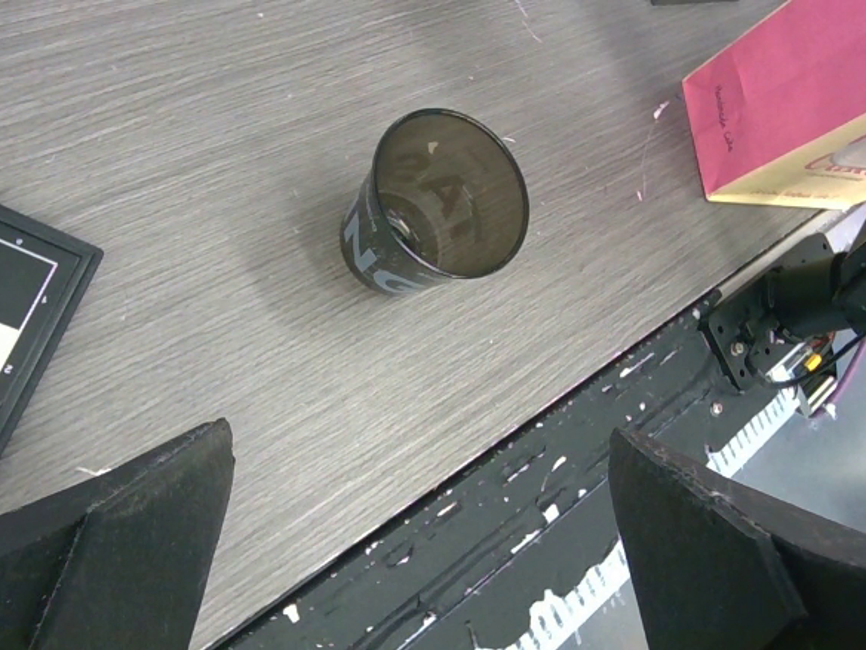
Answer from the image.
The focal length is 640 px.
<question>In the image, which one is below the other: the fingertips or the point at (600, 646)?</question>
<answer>The point at (600, 646)</answer>
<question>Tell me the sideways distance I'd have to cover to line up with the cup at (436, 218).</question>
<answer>Right by 0.7 cm</answer>
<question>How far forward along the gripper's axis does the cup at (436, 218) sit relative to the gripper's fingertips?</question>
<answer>About 23.0 cm</answer>
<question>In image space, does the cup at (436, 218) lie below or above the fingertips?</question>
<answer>Above</answer>
